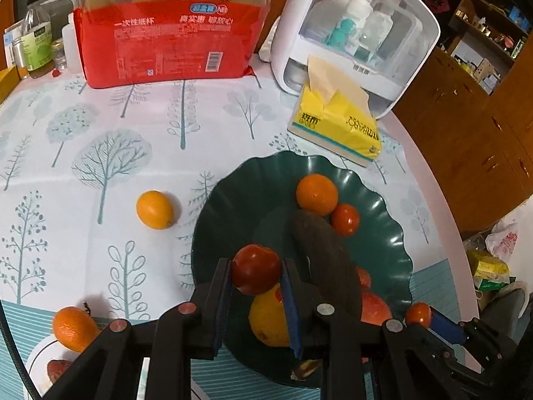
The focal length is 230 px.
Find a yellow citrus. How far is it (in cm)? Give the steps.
Pixel: (154, 209)
Edges: (154, 190), (154, 229)
Apparent size = 229 - 190 = 39 px
Actual size: about 3.3 cm
Depth = focal length * actual size / apparent size = 230 * 3.3 / 39 = 19.5 cm
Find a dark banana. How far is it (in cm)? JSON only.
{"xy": [325, 253], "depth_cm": 15.4}
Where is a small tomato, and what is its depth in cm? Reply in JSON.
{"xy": [344, 219], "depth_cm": 22.2}
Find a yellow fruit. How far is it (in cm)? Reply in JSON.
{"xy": [267, 323], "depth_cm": 14.1}
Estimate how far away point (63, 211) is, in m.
0.176
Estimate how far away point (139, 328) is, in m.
0.069
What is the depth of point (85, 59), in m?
0.214
